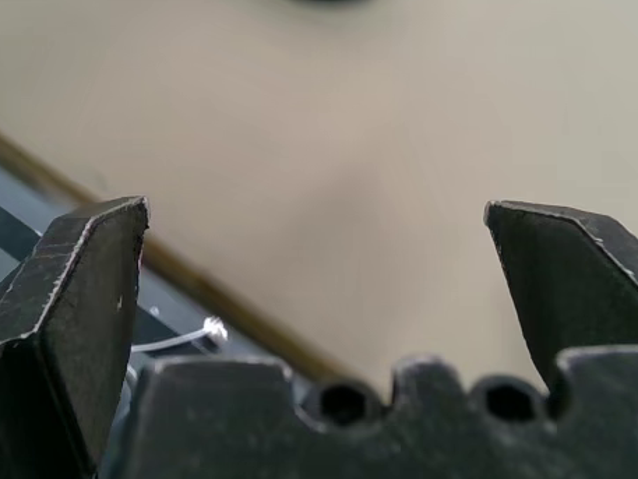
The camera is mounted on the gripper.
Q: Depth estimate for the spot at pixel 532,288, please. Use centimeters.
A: Its depth is about 9.3 cm.
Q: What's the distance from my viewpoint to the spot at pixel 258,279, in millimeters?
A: Somewhere near 141 mm.
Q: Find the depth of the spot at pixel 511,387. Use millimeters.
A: I'd say 55 mm.
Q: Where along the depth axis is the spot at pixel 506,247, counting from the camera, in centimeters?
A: Approximately 10.2 cm.
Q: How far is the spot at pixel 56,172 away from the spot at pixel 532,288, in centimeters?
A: It comes to 12.1 cm.
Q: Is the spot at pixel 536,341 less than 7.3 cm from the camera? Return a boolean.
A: false
